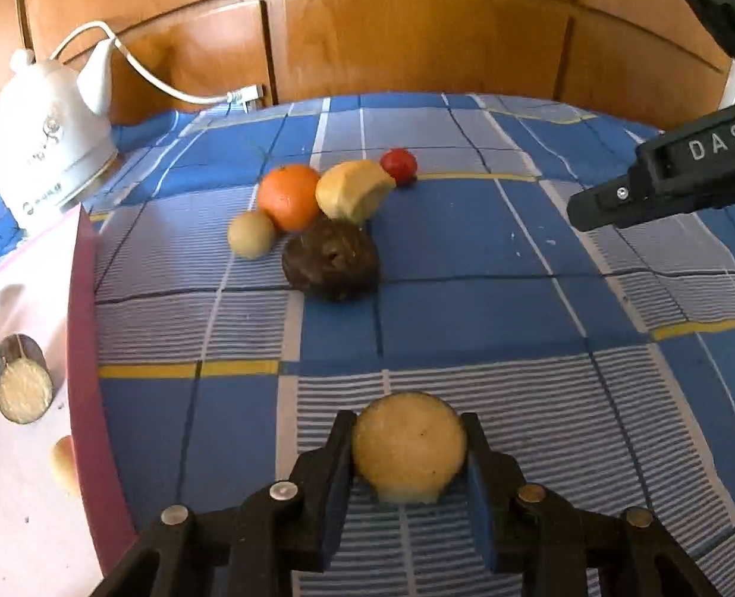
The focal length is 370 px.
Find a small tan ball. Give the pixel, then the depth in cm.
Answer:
[253, 233], 18.1 cm

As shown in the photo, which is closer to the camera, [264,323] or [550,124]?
[264,323]

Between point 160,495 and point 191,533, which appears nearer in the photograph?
point 191,533

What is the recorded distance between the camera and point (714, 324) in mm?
146

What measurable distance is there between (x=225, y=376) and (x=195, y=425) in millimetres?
24

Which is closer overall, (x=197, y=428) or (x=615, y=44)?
(x=197, y=428)

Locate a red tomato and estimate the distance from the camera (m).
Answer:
[399,165], 0.232 m

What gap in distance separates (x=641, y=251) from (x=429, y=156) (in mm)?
174

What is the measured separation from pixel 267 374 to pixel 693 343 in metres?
0.217

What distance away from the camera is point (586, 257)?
0.188 metres

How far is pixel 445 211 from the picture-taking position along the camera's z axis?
21.9 cm

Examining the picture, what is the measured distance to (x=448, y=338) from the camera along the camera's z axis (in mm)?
152

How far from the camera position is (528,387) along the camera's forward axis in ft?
0.434

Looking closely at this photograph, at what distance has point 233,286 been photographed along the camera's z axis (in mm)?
177

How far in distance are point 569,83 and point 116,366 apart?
589mm

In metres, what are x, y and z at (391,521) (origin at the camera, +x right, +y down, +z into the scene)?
(0.006, 0.070, 0.099)

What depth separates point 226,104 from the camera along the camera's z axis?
0.387m

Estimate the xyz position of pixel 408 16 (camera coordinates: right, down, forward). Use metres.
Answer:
(0.039, -0.345, 0.344)

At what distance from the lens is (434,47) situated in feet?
1.232

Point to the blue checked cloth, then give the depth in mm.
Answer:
(527,280), 175 mm
